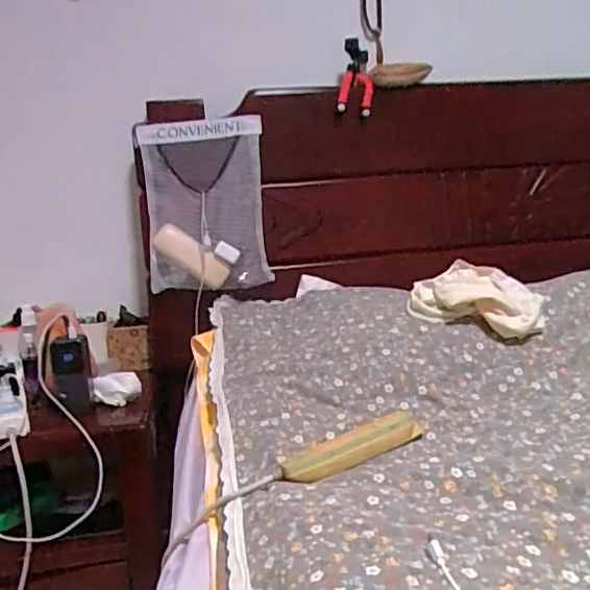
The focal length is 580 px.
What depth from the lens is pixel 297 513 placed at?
1.864ft

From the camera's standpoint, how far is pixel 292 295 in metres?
1.263

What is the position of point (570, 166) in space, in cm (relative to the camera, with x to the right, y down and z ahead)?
(61.9, -28.9, 130.0)

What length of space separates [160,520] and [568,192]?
3.576 ft

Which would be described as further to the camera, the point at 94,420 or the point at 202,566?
the point at 94,420

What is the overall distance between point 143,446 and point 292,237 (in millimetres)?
548

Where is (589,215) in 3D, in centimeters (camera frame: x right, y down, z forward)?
(65.8, -17.8, 129.3)

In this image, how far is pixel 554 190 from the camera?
1.302 metres

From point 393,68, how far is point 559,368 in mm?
761

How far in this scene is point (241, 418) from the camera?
802 millimetres

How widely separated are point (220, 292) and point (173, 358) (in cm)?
17.6

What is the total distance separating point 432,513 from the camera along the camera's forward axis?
1.810ft

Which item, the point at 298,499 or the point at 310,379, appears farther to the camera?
the point at 310,379

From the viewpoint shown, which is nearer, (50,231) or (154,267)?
(154,267)

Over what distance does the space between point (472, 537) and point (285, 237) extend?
860 mm

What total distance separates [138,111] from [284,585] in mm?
1109

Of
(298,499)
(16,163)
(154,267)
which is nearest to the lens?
(298,499)

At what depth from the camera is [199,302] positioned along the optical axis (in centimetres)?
119.9

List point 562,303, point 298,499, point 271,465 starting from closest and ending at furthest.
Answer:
point 298,499, point 271,465, point 562,303

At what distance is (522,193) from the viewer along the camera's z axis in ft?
4.254

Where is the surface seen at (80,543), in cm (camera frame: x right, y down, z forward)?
(-36.3, 42.1, 98.0)

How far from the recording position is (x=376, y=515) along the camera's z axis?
54.5cm

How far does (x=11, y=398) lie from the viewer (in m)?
1.026
